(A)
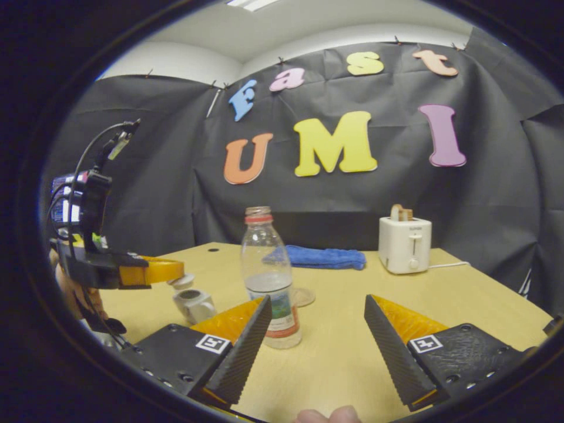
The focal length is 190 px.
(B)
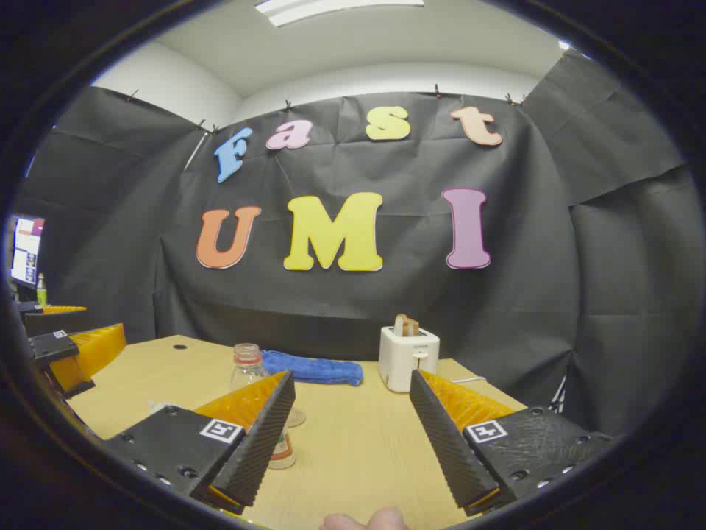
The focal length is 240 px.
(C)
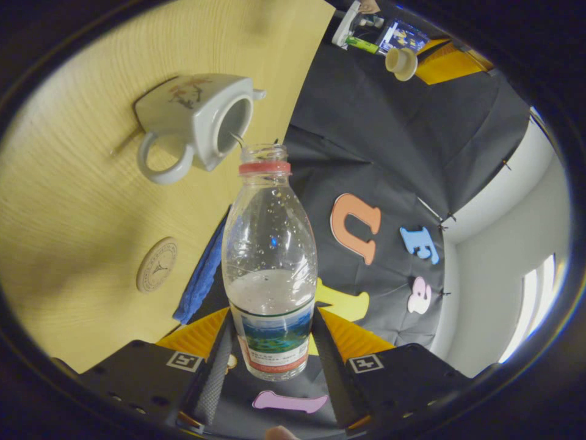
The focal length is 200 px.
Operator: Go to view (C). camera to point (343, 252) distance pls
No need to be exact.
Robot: about 81 cm
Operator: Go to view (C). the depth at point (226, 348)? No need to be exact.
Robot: about 9 cm
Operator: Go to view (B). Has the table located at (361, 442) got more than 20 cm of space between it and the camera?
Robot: yep
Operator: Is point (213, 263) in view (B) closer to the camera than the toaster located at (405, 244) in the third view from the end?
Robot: nope
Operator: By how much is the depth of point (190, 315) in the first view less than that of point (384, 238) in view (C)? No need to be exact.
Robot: 73 cm
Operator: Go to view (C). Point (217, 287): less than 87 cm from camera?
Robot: yep
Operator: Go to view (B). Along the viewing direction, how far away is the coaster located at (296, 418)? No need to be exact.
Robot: about 37 cm
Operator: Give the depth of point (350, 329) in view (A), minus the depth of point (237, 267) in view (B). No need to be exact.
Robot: -63 cm
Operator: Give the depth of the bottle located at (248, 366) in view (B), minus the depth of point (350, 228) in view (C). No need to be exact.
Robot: -67 cm
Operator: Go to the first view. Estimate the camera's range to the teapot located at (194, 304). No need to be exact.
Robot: about 22 cm
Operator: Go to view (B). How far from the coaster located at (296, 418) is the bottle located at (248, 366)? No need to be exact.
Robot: about 28 cm
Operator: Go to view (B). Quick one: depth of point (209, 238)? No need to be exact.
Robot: about 93 cm
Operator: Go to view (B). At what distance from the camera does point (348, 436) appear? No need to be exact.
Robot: about 32 cm
